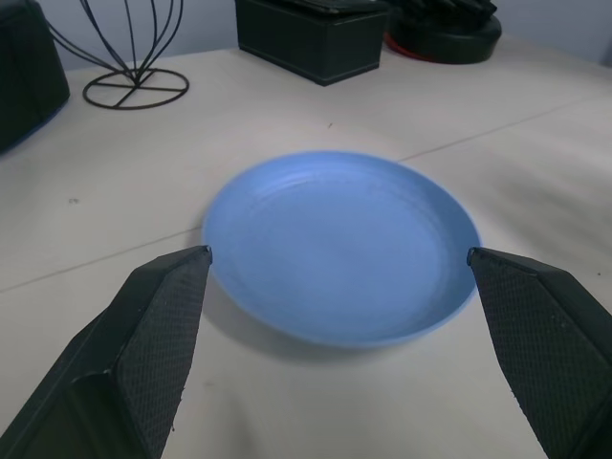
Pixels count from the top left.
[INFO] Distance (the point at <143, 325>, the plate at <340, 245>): 21.8 cm
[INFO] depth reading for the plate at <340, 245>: 27.6 cm
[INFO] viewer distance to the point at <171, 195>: 31.4 cm
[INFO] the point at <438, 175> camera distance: 35.9 cm
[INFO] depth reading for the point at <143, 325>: 6.4 cm
